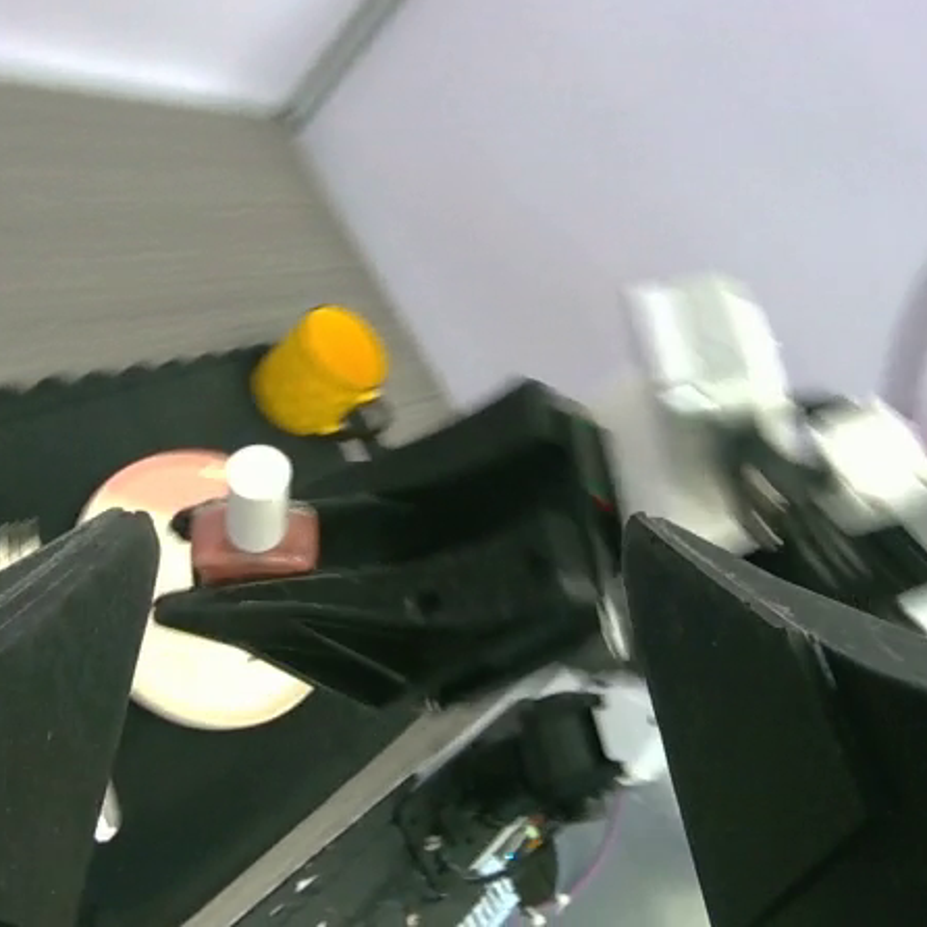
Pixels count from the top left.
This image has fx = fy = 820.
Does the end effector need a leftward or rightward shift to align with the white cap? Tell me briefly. Looks like left.
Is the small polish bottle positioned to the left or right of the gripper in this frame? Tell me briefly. For the small polish bottle, it's left.
